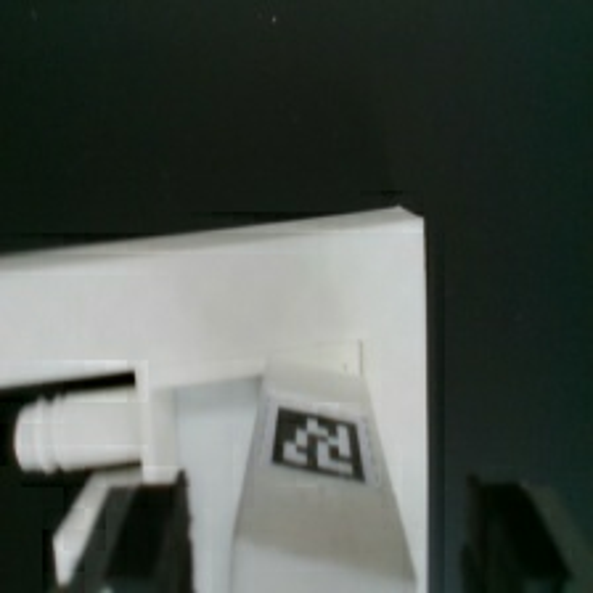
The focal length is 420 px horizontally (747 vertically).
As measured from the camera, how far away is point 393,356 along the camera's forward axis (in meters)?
0.133

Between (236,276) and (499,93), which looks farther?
(499,93)

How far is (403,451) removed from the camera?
0.445 feet

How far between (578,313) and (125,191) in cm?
17.4

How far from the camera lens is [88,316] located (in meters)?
0.127

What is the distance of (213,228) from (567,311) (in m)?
0.138

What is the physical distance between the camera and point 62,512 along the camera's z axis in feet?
0.537

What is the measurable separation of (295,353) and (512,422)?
0.310ft

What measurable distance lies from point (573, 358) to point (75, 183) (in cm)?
19.3

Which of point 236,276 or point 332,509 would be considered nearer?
point 332,509

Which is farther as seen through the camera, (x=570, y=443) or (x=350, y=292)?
(x=570, y=443)

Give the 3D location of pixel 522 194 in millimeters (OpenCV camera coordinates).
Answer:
(84, -21, 158)

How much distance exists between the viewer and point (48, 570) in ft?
0.543

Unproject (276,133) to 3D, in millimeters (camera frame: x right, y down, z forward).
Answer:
(-9, -32, 152)

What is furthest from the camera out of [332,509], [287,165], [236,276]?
[287,165]

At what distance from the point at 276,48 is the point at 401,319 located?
69 mm

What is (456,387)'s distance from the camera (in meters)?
0.165

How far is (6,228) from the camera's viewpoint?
15.2 cm

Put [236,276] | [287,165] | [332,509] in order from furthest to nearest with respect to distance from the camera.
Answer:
[287,165] → [236,276] → [332,509]

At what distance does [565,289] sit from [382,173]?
3.00 inches

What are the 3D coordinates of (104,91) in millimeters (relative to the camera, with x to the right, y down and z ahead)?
(-69, -40, 149)

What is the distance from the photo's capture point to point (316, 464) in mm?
91

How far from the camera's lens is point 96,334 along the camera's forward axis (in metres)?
0.128
